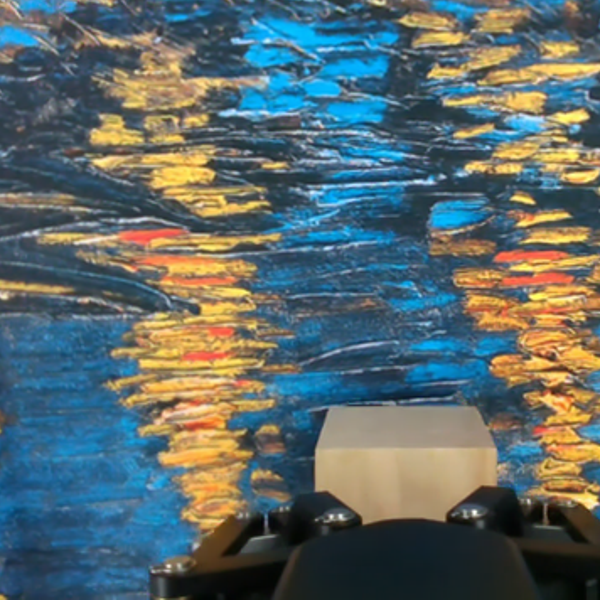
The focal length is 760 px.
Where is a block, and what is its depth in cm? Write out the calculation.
Location: (405, 455)
Endpoints: (316, 464), (496, 464)
Size in pixels = 496 − 316 = 180 px
Real size ≈ 5.0 cm
Depth = focal length × real size ÷ size in pixels = 760 × 5.0 ÷ 180 = 21.1 cm
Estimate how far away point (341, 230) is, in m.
0.29
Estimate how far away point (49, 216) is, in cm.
29.7
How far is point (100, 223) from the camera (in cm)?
29.7
